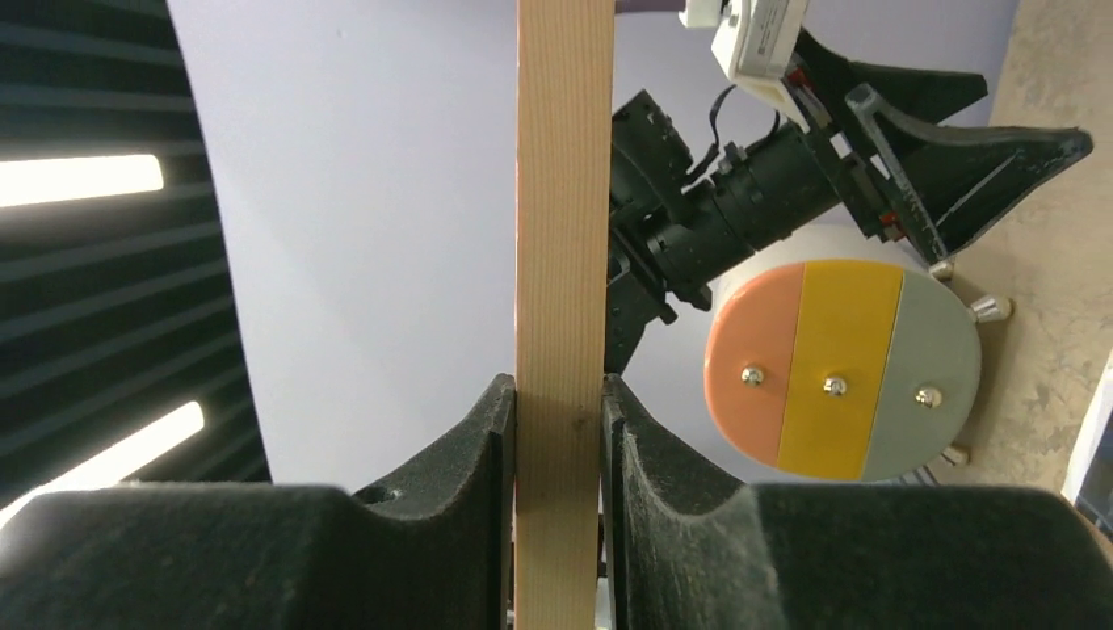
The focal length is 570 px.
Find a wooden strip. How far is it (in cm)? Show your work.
Pixel: (566, 29)
Opposite edges: (515, 314), (603, 315)
Apparent size = sqrt((603 - 515)^2 + (315 - 314)^2) = 88 px
Real size: about 1.9 cm
Depth = focal length * real size / apparent size = 570 * 1.9 / 88 = 12.3 cm
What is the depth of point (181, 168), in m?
2.776
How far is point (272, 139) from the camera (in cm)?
74.1
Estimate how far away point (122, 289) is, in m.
2.485
